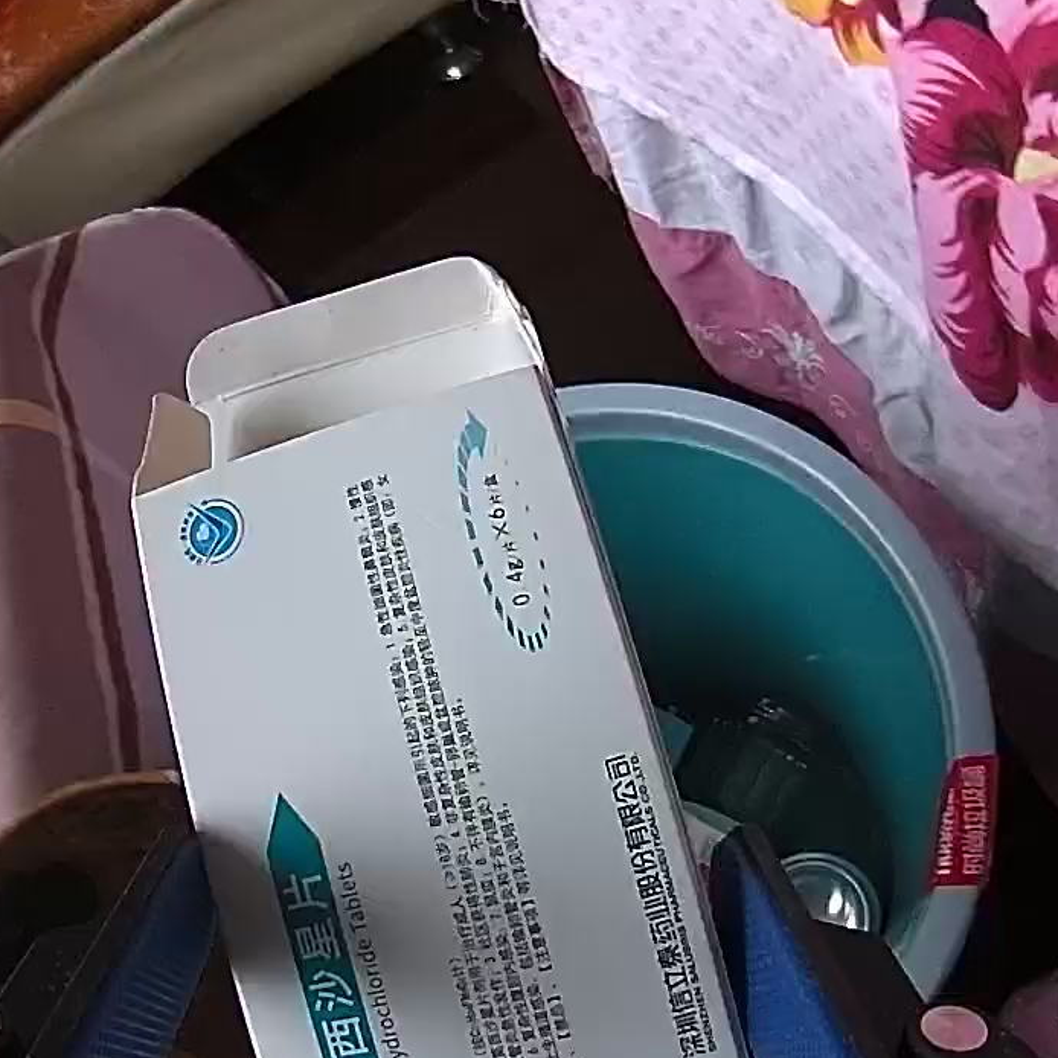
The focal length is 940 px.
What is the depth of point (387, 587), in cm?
11.7
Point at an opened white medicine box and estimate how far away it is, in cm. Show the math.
Location: (418, 787)
Edges: (199, 828), (655, 716)
Size in pixels = sqrt((655 - 199)**2 + (828 - 716)**2) = 470 px
Physical size ~ 5.9 cm
Depth = focal length * physical size / size in pixels = 940 * 5.9 / 470 = 11.8 cm
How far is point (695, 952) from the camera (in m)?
0.102
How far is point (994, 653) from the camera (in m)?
0.366
